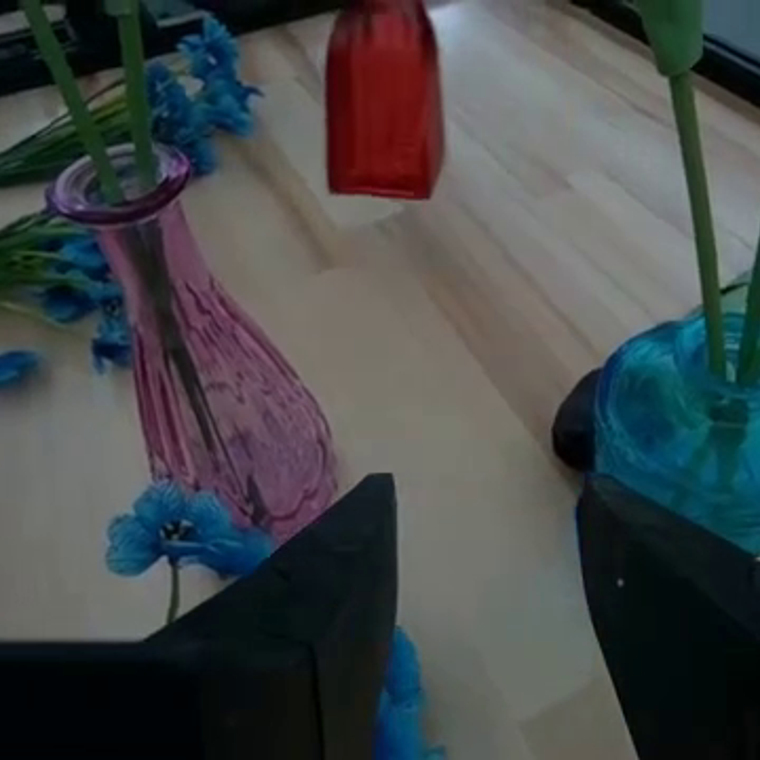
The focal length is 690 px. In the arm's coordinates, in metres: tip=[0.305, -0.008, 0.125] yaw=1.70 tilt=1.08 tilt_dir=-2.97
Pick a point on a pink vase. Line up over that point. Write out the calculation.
Pink vase: pixel (233, 419)
Going straight down, the gripper lands at: (503, 734)
Gap right in the picture ≈ -0.080 m
Gap up in the picture ≈ 0.078 m
Picture right, in the arm's axes = (cos(yaw), sin(yaw)) = (cos(1.70), sin(1.70)) = (-0.129, 0.992)
Picture up, in the arm's axes = (-sin(yaw), cos(yaw)) = (-0.992, -0.129)
Move = gap right × picture right + gap up × picture up = -0.080 × (-0.129, 0.992) + 0.078 × (-0.992, -0.129) = (-0.067, -0.089) m
Goal = tip + move = (0.305, -0.008) + (-0.067, -0.089) = (0.238, -0.097) m
Length of the move = √((-0.067)² + (-0.089)²) = 0.111 m
Lined up before moving (within 0.02 m)? 0.111 ≥ 0.02, so no
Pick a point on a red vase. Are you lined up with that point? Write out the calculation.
Red vase: pixel (383, 81)
Going straight down, the gripper lands at: (503, 734)
Gap right in the picture ≈ -0.034 m
Gap up in the picture ≈ 0.236 m
Picture right, in the arm's axes = (cos(yaw), sin(yaw)) = (cos(1.70), sin(1.70)) = (-0.129, 0.992)
Picture up, in the arm's axes = (-sin(yaw), cos(yaw)) = (-0.992, -0.129)
Move = gap right × picture right + gap up × picture up = -0.034 × (-0.129, 0.992) + 0.236 × (-0.992, -0.129) = (-0.230, -0.064) m
Goal = tip + move = (0.305, -0.008) + (-0.230, -0.064) = (0.075, -0.072) m
Length of the move = √((-0.230)² + (-0.064)²) = 0.239 m
Lined up (within 0.02 m)? 0.239 ≥ 0.02, so no
